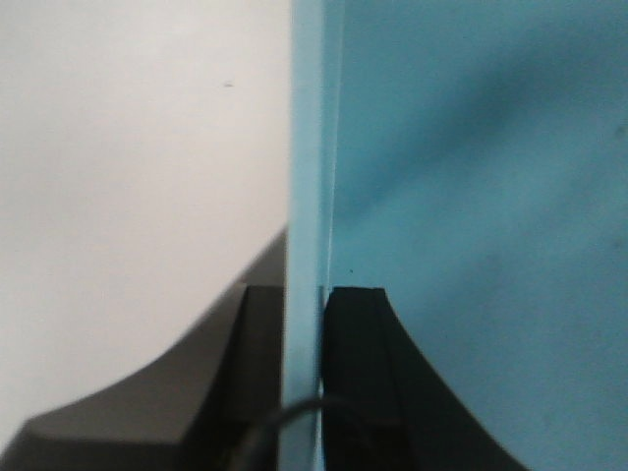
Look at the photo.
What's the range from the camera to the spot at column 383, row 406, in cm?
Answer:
7.2 centimeters
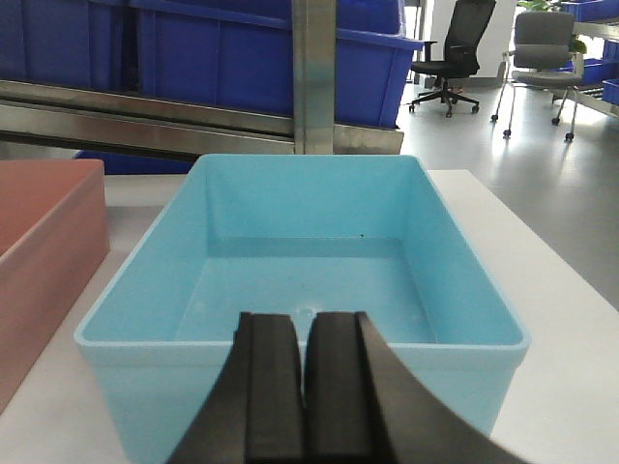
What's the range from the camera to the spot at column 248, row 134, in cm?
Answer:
75.1 centimeters
